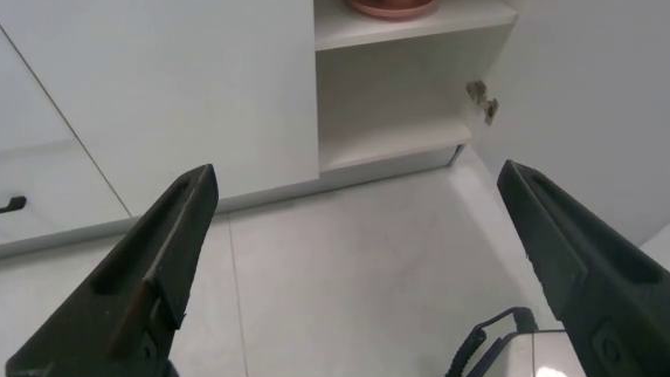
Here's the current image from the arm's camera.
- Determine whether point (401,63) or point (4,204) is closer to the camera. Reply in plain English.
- point (4,204)
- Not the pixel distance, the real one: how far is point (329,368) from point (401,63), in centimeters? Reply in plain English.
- Roughly 78.6 cm in a straight line.
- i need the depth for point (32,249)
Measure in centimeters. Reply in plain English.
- 82.2 cm, roughly.
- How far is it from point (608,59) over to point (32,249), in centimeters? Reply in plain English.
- roughly 113.3 cm
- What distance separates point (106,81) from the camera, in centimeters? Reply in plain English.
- Somewhere near 53.7 cm.
